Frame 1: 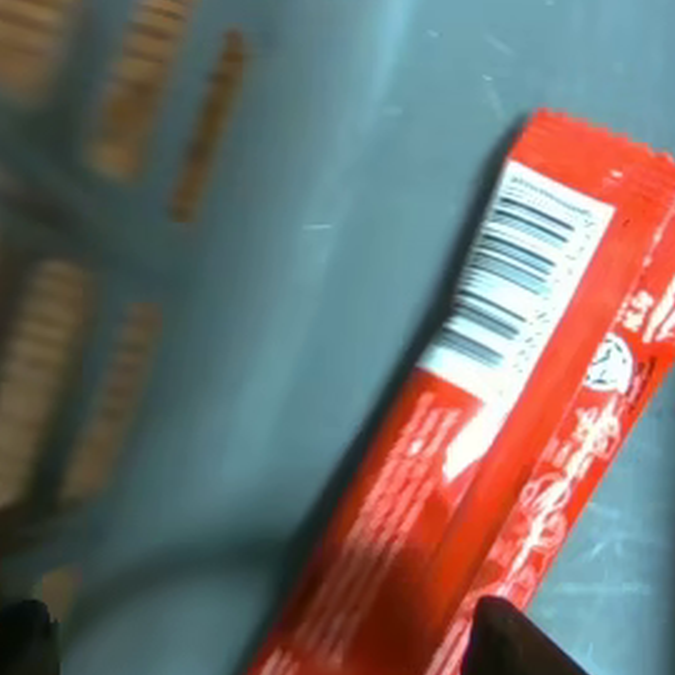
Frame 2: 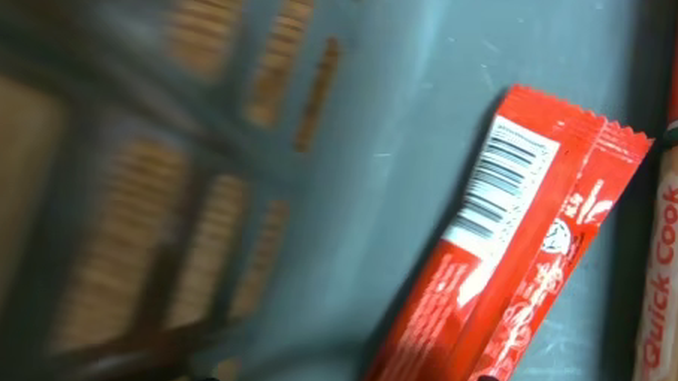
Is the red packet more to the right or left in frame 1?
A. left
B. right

B

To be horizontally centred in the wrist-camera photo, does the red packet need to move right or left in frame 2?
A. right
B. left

B

